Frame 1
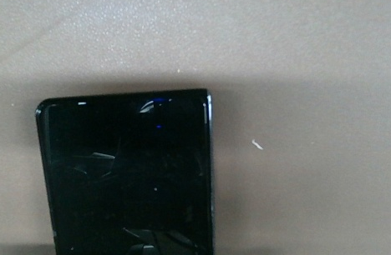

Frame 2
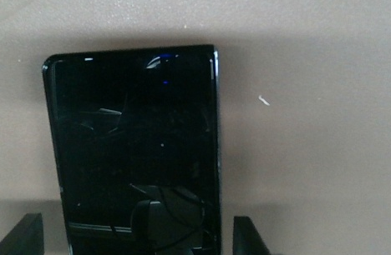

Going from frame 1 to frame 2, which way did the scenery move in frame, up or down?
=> up
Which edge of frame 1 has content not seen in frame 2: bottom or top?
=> top
